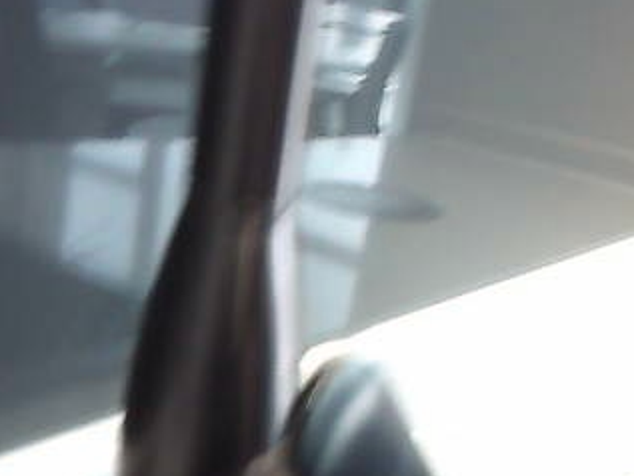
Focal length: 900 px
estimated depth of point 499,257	51.9 cm
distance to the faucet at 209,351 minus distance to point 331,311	-20.3 cm
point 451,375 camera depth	46.2 cm
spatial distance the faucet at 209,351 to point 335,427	8.1 cm
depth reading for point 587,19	53.7 cm
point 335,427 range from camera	11.4 cm
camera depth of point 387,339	41.7 cm
